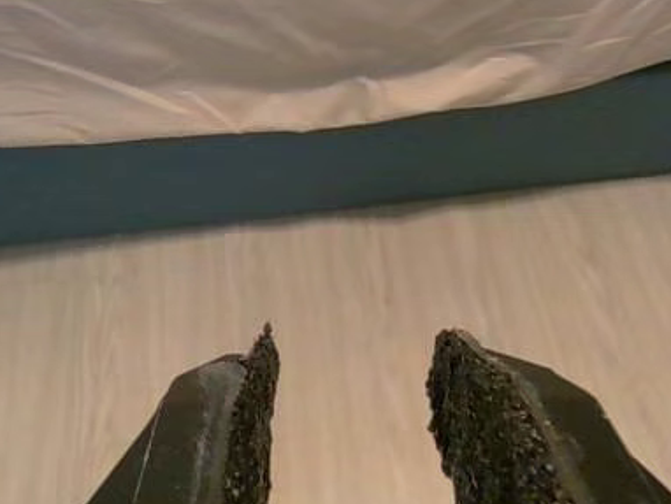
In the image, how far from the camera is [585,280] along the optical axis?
0.884m

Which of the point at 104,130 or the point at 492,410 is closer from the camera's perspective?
the point at 492,410

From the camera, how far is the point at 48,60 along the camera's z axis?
670 millimetres

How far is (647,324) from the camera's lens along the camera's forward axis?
851mm

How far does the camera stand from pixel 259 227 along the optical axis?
36.68 inches

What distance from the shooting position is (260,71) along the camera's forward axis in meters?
0.717

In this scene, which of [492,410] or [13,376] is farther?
[13,376]

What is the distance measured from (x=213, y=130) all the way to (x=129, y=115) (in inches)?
3.48

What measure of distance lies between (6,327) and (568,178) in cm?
73.8

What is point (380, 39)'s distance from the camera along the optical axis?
0.708 meters

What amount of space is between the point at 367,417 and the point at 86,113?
1.431ft

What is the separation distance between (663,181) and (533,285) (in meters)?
0.250

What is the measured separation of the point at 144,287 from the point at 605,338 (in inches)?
21.80

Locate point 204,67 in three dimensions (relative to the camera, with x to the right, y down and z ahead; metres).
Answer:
(-0.130, -0.180, 0.704)

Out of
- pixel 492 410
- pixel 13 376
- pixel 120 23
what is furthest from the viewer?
pixel 13 376

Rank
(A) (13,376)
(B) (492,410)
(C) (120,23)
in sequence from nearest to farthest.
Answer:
(B) (492,410) → (C) (120,23) → (A) (13,376)

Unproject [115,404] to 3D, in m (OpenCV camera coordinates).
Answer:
(-0.252, 0.173, 0.781)

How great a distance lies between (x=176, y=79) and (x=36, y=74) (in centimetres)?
13.4

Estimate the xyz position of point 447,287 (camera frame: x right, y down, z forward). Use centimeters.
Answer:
(13.3, 4.4, 87.7)

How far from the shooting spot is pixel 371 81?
0.747 metres

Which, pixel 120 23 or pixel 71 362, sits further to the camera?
pixel 71 362

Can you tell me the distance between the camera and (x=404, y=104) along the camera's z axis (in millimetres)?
764

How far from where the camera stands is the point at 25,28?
0.644 m
